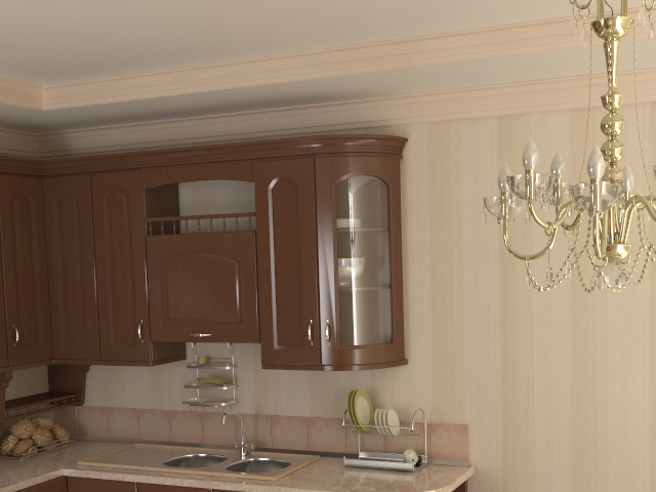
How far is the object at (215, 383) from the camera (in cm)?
452.1
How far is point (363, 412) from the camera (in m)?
4.14
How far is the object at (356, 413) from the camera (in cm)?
417.1
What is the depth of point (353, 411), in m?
4.16
